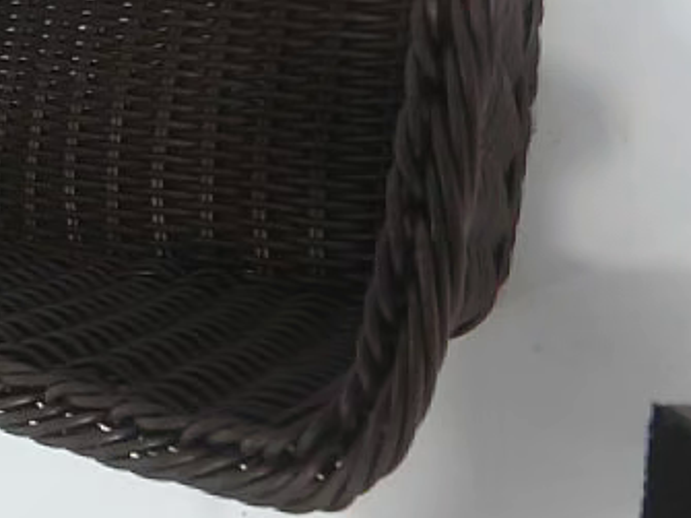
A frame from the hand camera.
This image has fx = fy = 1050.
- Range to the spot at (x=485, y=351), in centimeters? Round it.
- The depth is 29 centimeters.
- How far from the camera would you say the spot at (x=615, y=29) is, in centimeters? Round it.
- Looks like 30 centimeters.
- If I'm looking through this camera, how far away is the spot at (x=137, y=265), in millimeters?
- Looks like 342 millimeters.
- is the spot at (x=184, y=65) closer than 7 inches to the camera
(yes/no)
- No
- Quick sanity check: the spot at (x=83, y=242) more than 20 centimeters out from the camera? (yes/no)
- Yes
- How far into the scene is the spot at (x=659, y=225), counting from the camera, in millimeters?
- The depth is 281 millimeters.
